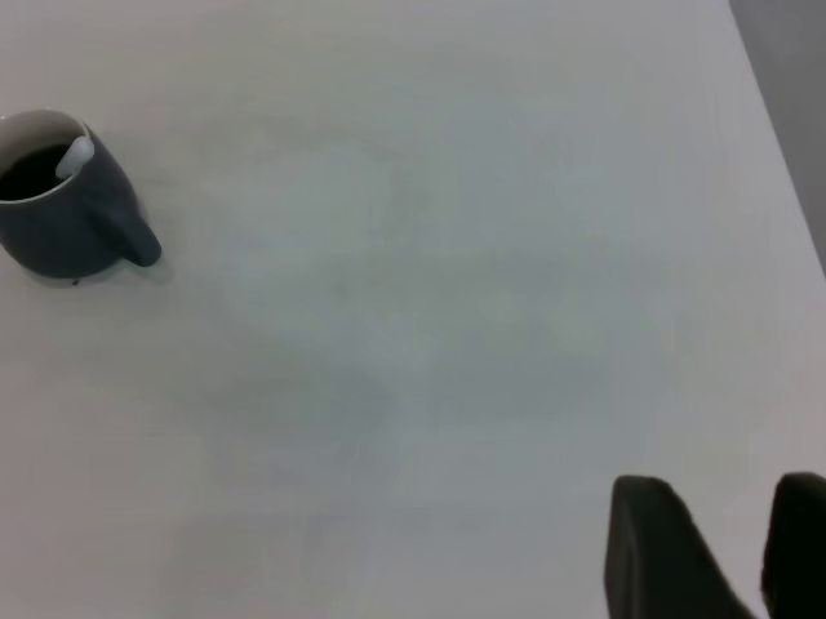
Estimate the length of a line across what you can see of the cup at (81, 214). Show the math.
True size: about 11.2 cm
Edge pixels: (81, 120), (81, 279)
Size in the image = 279 - 120 = 159 px
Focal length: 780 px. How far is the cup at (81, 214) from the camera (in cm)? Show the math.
Depth = focal length * true size / size in the image = 780 * 11.2 / 159 = 54.9 cm
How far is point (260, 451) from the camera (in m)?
0.488
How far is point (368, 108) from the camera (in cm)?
62.5
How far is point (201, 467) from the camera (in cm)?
48.3
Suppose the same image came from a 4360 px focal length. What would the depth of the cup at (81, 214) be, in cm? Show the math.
Depth = focal length * true size / size in the image = 4360 * 11.2 / 159 = 307.1 cm
